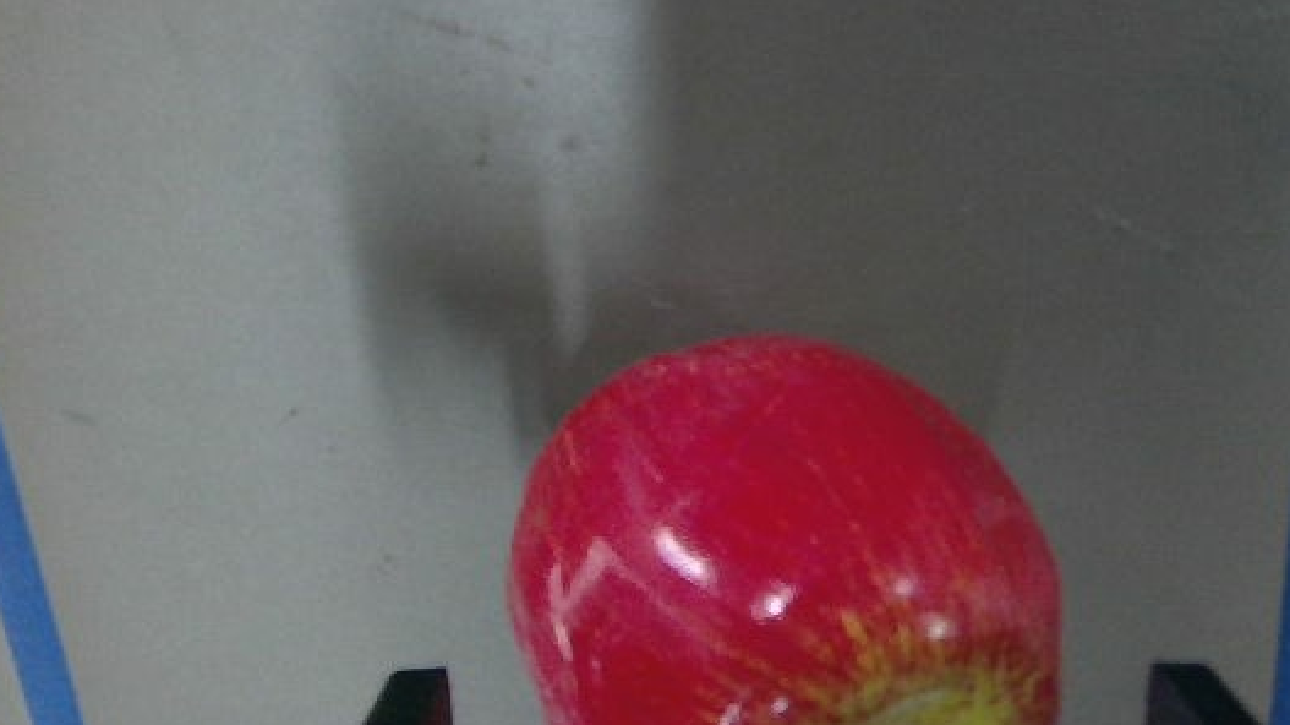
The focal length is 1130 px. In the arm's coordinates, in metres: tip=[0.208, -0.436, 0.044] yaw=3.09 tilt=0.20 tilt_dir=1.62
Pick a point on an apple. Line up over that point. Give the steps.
Apple: at (784, 581)
Where the gripper would land: (804, 680)
Gap right in the image ≈ -0.004 m
Gap up in the image ≈ 0.025 m
Image right, in the arm's axes = (cos(yaw), sin(yaw)) = (cos(3.09), sin(3.09)) = (-0.999, 0.052)
Image up, in the arm's axes = (-sin(yaw), cos(yaw)) = (-0.052, -0.999)
Move = gap right × image right + gap up × image up = -0.004 × (-0.999, 0.052) + 0.025 × (-0.052, -0.999) = (0.003, -0.025) m
Goal = tip + move = (0.208, -0.436) + (0.003, -0.025) = (0.211, -0.461) m
Distance to move = √(0.003² + (-0.025)²) = 0.025 m
Already lined up (within 0.02 m)? 0.025 ≥ 0.02, so no
